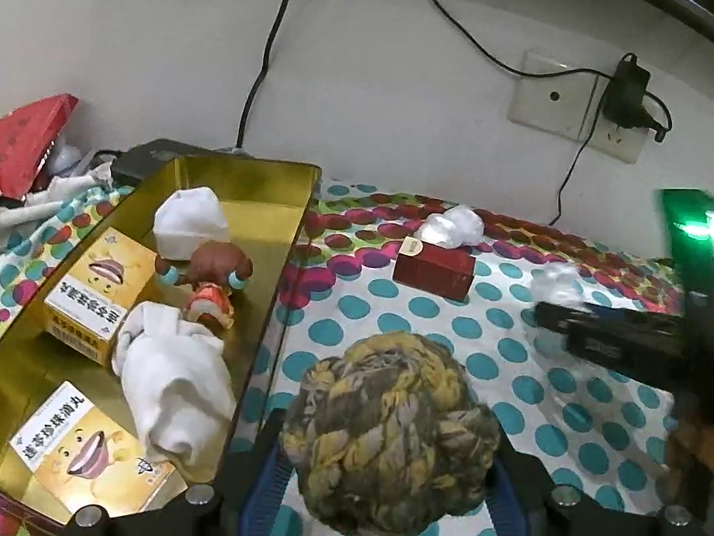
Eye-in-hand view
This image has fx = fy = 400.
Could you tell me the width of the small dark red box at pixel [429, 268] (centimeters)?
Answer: 3.7 centimeters.
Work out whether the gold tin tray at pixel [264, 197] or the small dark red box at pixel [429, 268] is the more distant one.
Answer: The gold tin tray.
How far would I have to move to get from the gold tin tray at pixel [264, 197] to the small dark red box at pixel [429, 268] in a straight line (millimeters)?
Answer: 180 millimeters.
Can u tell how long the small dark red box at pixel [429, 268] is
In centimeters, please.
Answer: 6.1 centimeters.
